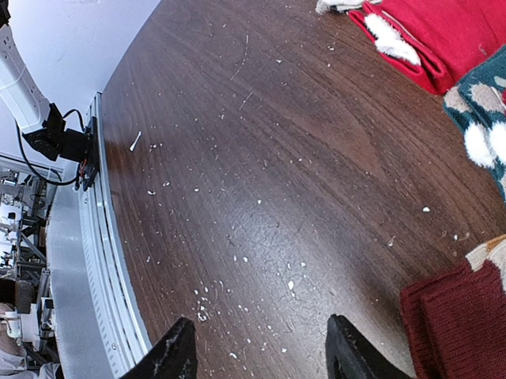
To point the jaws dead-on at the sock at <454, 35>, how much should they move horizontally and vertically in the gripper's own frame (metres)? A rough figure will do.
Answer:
0.11 m to the right; 0.13 m up.
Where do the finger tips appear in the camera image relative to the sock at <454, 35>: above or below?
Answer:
Below.
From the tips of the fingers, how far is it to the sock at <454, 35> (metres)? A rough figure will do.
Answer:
Around 0.18 m.
